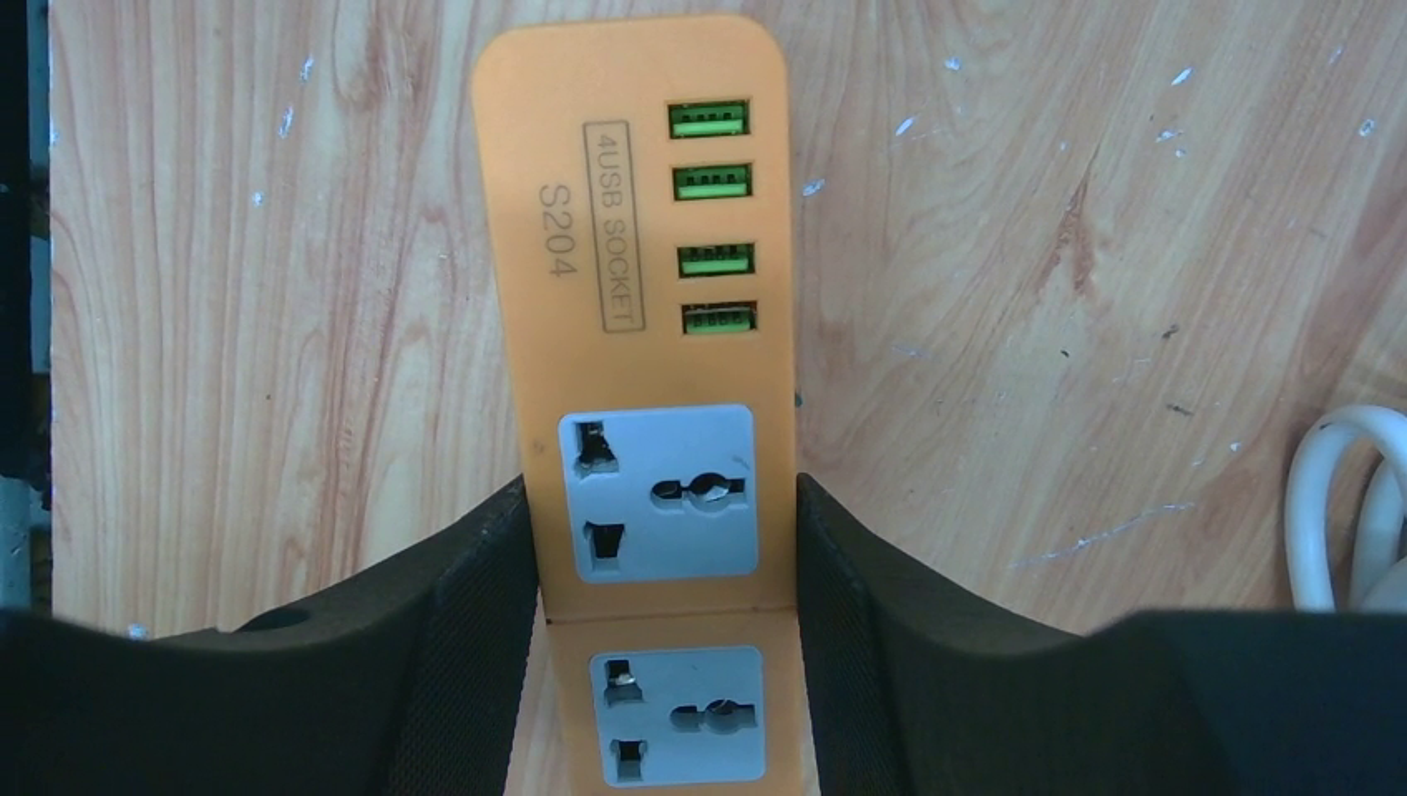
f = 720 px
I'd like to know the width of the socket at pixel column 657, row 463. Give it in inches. Something like 1.3 inches.
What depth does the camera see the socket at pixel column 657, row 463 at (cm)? Looks like 12.6 centimetres.
